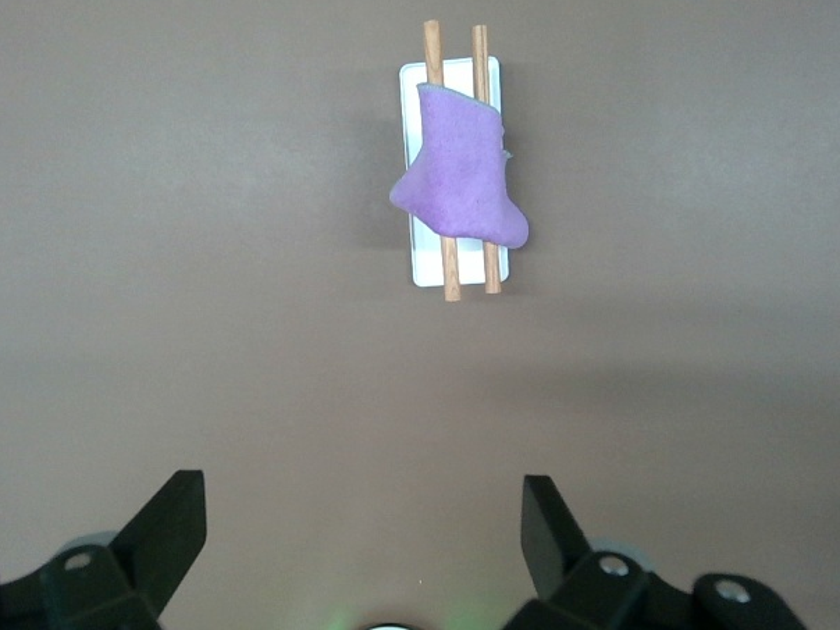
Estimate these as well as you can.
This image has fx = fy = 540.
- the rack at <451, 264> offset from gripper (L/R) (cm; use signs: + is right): +5.6
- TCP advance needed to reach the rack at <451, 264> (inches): 12.8
